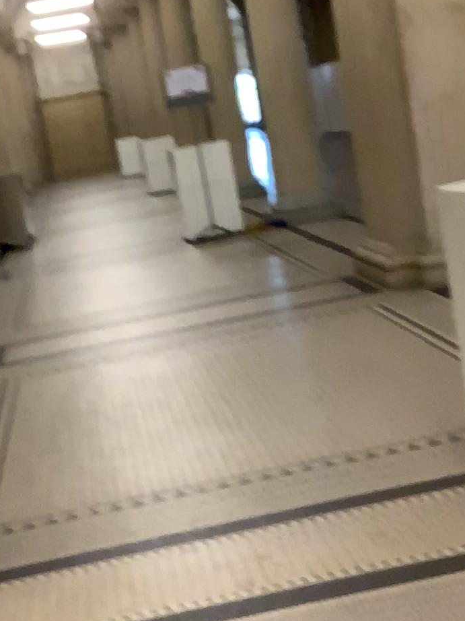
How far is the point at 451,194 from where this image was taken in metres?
3.19

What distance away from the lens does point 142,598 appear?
126 inches

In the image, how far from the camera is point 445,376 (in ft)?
16.1

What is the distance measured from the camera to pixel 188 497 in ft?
13.0

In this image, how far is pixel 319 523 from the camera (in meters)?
3.53

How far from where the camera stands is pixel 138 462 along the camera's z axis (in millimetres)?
4425

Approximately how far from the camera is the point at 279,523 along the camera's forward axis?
3.58 meters
